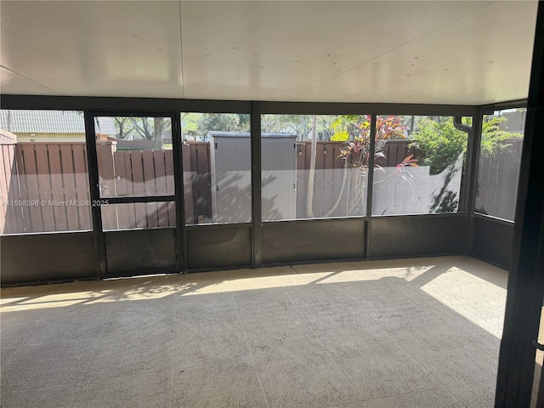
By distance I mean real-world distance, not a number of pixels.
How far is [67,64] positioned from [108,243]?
2.29 meters

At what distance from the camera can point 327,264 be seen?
450cm

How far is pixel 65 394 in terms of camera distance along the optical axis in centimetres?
211

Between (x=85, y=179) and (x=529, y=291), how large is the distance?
13.5ft

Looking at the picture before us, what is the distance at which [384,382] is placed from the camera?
221 centimetres

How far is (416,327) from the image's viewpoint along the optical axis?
2.89m

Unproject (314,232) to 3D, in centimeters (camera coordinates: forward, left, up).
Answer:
(452, -57, -38)

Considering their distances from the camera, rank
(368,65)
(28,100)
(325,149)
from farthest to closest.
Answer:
(325,149) → (28,100) → (368,65)

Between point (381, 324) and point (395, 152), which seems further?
point (395, 152)

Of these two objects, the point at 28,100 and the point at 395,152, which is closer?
the point at 28,100

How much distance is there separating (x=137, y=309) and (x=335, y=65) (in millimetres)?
2789

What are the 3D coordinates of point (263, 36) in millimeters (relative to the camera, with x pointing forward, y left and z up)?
(1736, 46, 868)

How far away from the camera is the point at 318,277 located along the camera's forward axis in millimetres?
4051

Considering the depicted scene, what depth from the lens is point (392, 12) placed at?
1.45m

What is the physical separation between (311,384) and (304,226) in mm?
2452

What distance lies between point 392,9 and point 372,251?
371cm

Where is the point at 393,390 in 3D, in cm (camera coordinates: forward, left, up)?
(213, -77, -119)

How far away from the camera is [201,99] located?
12.8ft

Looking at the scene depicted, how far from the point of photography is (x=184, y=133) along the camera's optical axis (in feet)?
13.1

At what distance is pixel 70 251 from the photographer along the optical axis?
3.92 metres

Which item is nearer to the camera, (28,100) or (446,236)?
(28,100)

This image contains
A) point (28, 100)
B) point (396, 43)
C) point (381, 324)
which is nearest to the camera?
point (396, 43)

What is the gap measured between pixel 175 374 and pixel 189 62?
2.11 m
